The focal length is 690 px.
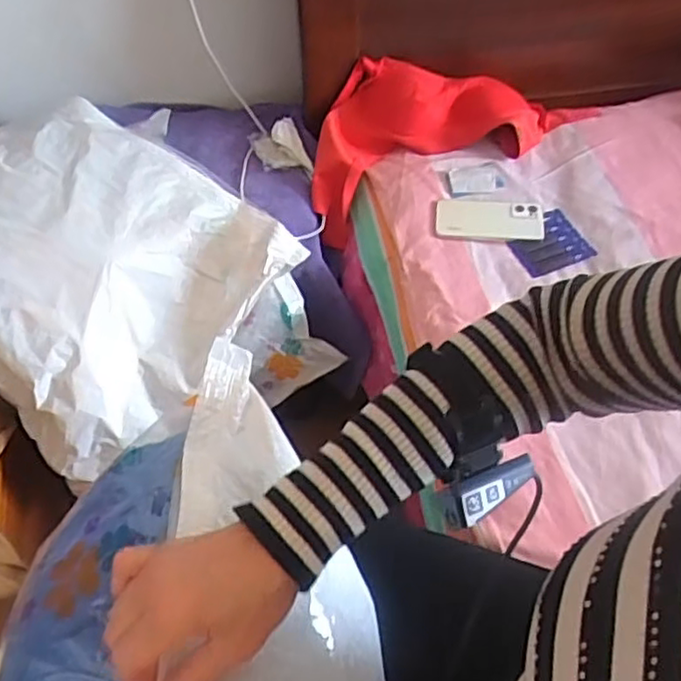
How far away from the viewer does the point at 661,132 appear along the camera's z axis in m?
1.099

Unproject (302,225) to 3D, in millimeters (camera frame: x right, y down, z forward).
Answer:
(-59, -177, 1059)

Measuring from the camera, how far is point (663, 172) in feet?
3.479

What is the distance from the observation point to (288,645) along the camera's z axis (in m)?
0.468

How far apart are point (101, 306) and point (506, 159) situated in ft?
2.138

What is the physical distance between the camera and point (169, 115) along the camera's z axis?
1187mm

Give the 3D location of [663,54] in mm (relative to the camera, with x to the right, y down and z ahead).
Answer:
(571, -505, 1214)

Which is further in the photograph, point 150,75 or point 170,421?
point 150,75

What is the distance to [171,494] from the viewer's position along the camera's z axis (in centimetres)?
50.3

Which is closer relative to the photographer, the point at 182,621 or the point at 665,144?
the point at 182,621

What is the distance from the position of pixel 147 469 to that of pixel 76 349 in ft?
1.465

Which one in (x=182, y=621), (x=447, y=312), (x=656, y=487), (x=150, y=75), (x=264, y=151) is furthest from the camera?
(x=150, y=75)

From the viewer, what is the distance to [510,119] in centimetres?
107.3

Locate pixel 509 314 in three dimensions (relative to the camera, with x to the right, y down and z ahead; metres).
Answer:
(0.114, -0.017, 0.462)

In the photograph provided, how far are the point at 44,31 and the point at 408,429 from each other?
112.1cm

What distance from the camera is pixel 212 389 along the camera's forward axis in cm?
55.3

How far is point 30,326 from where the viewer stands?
0.914m

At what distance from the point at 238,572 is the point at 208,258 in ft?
2.197

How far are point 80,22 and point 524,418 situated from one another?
42.14 inches

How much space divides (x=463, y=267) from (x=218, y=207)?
14.80 inches

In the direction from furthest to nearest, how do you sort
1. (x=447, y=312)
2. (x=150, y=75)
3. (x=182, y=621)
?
(x=150, y=75)
(x=447, y=312)
(x=182, y=621)

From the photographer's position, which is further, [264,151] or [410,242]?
[264,151]

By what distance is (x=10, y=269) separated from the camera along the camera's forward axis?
933 millimetres
